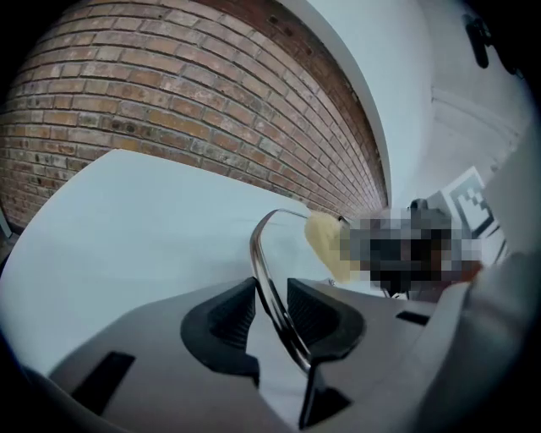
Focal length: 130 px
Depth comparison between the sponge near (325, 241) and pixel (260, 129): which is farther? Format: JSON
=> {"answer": "pixel (260, 129)"}
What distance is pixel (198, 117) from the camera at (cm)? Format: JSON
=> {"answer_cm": 33.9}
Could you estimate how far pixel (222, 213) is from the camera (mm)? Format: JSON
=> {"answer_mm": 254}
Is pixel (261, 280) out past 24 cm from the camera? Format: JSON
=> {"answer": false}
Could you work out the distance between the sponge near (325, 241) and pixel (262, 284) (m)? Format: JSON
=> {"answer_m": 0.092}
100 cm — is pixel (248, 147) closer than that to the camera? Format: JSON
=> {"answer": true}
